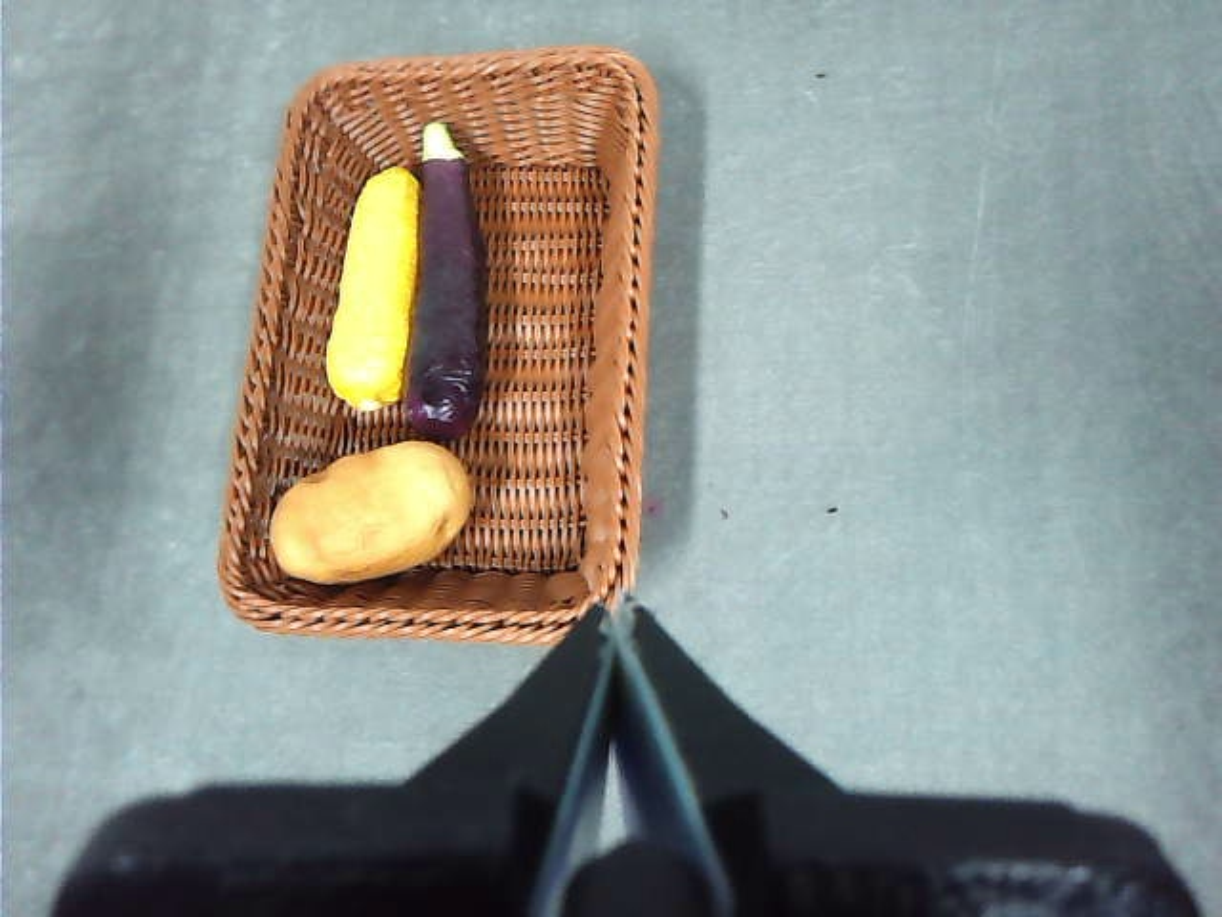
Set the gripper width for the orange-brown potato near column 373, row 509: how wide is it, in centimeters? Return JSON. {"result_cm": 5.7}
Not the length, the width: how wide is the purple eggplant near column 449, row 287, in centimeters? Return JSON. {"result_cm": 3.3}
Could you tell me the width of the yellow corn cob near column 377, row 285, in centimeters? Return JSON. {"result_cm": 3.7}
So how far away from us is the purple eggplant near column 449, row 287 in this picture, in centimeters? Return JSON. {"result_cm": 42.6}
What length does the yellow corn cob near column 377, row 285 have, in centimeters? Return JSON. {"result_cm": 13.1}
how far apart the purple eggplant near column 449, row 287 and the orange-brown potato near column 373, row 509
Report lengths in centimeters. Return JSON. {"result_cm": 11.8}
